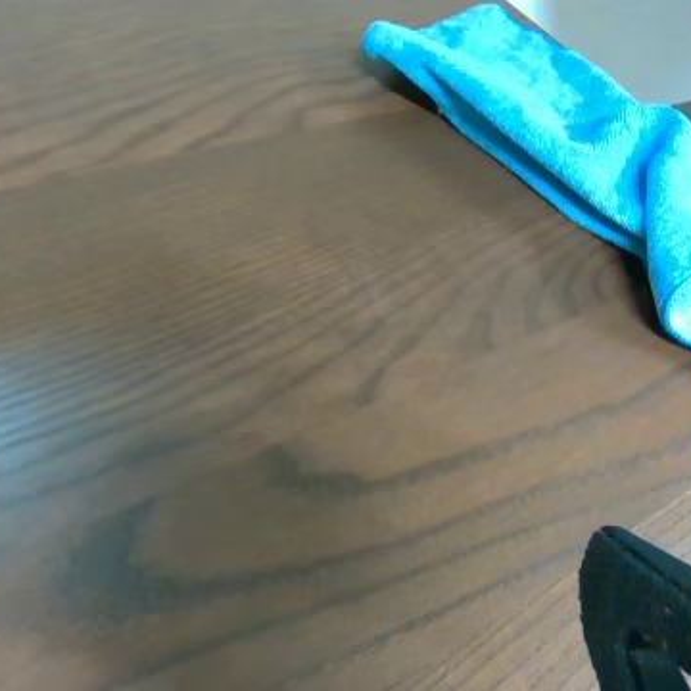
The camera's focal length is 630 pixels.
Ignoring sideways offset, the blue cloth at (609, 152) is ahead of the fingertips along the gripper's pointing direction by thirty-one centimetres.
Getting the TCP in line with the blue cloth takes twenty centimetres to the right and two centimetres up.
